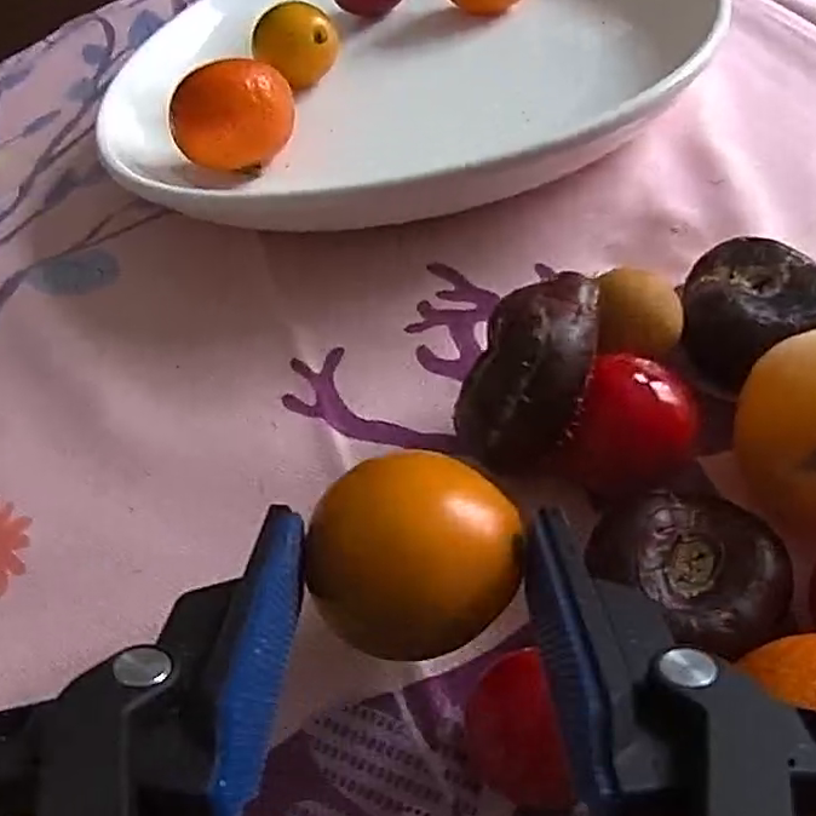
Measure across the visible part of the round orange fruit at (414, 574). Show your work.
True span ~ 3.5 cm
Edges: (414, 450), (414, 661)
Span in the image = 661 - 450 = 211 px
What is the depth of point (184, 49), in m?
0.322
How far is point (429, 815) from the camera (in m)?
0.121
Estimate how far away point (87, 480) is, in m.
0.192
